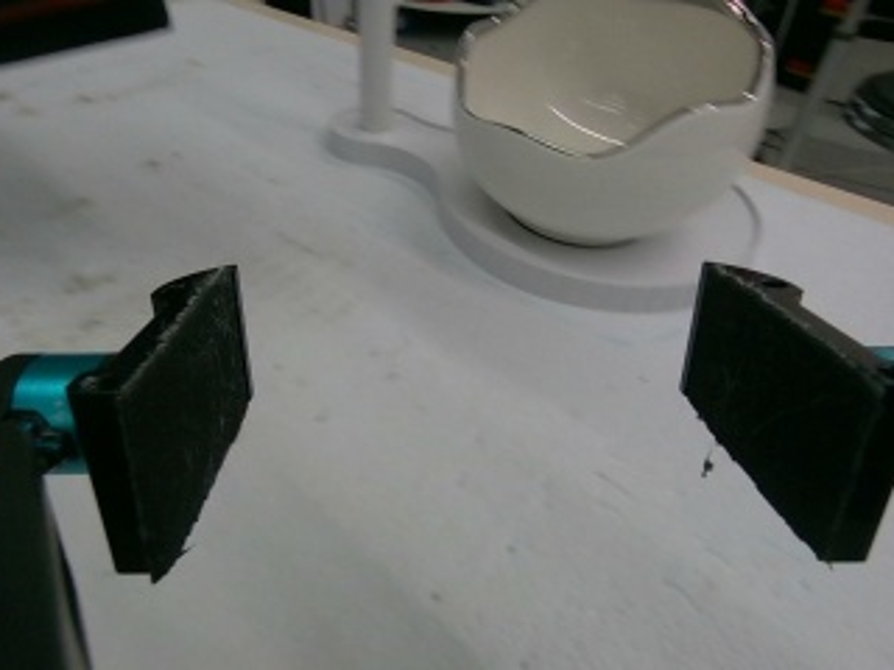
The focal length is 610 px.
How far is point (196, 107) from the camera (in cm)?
42.6
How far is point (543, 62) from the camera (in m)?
0.303
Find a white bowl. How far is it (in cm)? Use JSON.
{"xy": [613, 90], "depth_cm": 31.1}
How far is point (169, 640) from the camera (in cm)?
15.8
